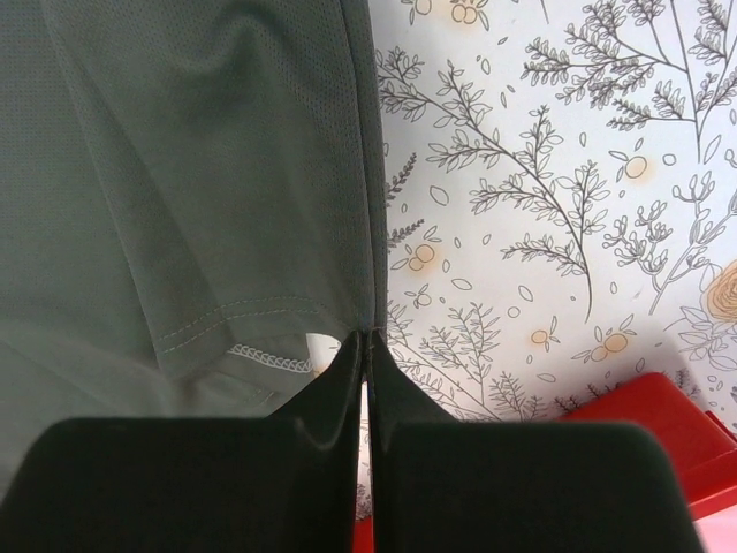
Input: Which of the point at [22, 168] and the point at [618, 416] is the camera farther from?
Output: the point at [618, 416]
Input: distance the point at [658, 67] and the point at [151, 213]
Report lengths in cm.
Output: approximately 20.4 cm
Input: Estimate depth: the point at [407, 265]. Report lengths in cm.
Output: approximately 20.2 cm
Input: Where along the depth axis is the point at [215, 175], counting from the camera (cm)?
Output: approximately 17.5 cm
Input: Depth estimate for the point at [658, 67], please. Report lengths in cm.
Output: approximately 16.6 cm
Input: distance camera the point at [252, 293]
Report lengths in cm.
Output: approximately 20.3 cm
Input: The point at [151, 213] is how far from the camera (cm)?
Output: approximately 18.4 cm
